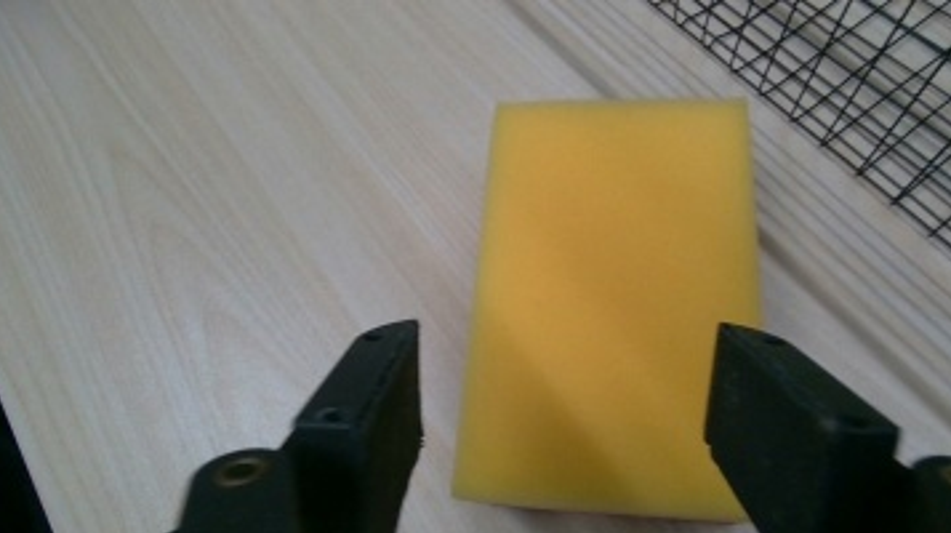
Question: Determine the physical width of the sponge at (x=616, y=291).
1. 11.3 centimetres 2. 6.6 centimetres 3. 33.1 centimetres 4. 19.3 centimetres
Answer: 2.

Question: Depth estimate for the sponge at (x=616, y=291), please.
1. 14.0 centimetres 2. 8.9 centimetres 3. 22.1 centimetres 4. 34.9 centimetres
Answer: 1.

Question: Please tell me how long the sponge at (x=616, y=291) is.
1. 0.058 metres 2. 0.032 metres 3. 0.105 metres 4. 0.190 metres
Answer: 3.

